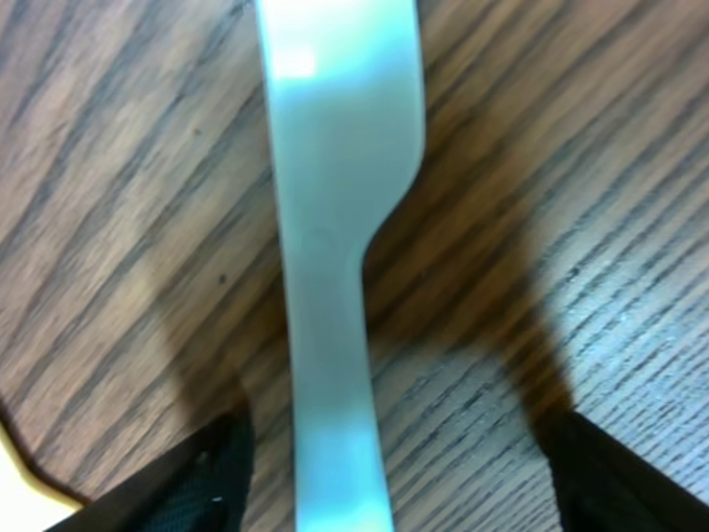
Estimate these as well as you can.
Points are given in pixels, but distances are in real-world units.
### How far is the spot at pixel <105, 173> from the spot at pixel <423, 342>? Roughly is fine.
6 cm.

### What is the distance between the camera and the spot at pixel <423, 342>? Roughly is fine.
9 cm.

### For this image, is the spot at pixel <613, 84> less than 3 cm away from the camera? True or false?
False.

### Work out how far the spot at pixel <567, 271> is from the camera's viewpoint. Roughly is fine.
8 cm.

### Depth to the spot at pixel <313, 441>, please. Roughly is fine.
10 cm.

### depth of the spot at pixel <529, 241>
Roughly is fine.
8 cm.

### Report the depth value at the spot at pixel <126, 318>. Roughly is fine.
9 cm.

